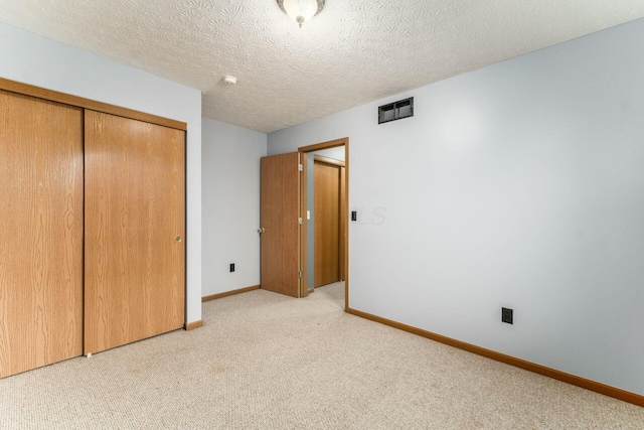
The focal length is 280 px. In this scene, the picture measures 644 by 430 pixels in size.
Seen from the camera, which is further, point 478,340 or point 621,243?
point 478,340

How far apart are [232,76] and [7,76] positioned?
148 centimetres

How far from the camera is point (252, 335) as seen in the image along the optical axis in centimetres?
268

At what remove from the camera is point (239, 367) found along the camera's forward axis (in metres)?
2.14

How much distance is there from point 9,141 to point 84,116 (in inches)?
19.0

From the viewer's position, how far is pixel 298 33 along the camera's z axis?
1.93 metres

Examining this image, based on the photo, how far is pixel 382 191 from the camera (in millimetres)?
3041

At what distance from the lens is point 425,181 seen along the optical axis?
8.93ft

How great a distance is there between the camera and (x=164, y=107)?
8.66 ft

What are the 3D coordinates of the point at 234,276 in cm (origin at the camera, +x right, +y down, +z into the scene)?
(-124, 87, 404)

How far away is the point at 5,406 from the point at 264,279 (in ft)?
9.32

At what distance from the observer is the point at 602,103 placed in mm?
1894

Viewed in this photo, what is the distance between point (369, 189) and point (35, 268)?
9.49 ft

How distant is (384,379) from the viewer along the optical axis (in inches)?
78.9

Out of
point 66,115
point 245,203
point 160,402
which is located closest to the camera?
point 160,402

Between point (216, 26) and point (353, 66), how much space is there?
3.56 ft

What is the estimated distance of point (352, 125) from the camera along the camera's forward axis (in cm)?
331

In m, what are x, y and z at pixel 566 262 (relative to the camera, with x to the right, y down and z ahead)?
(1.73, 0.34, 2.02)

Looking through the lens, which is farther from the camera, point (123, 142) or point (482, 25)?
point (123, 142)

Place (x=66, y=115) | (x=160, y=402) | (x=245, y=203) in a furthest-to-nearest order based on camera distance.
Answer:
(x=245, y=203) → (x=66, y=115) → (x=160, y=402)

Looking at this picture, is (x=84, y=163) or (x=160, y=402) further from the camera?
(x=84, y=163)

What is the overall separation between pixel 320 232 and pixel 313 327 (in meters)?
1.79

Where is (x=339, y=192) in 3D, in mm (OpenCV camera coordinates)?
(301, -378, 4848)
